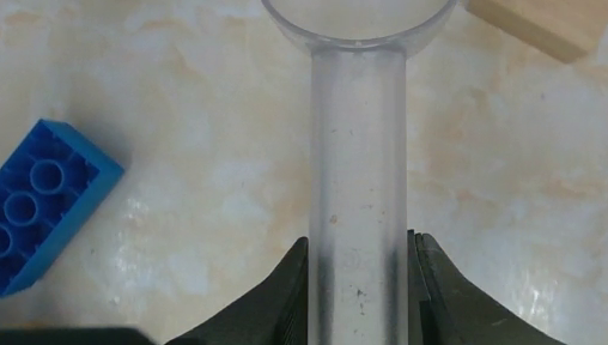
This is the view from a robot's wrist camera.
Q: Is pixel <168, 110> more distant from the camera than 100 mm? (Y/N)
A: Y
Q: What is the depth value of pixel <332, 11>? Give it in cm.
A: 12.4 cm
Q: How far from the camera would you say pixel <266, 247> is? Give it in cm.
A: 22.6 cm
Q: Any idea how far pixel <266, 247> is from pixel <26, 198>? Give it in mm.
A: 96 mm
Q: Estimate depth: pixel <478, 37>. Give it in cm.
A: 21.5 cm
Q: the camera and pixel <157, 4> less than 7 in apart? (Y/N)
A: N
